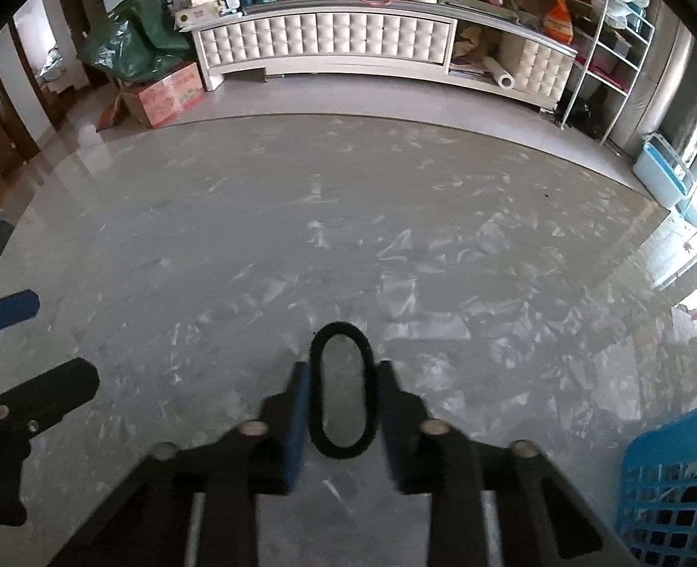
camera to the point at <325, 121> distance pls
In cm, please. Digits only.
22.7
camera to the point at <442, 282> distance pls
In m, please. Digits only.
0.152
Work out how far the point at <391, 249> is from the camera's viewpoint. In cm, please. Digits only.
16.3
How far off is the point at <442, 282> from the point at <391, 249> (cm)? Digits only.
3.3
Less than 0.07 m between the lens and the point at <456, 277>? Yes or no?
No
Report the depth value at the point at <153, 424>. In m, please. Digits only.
0.113
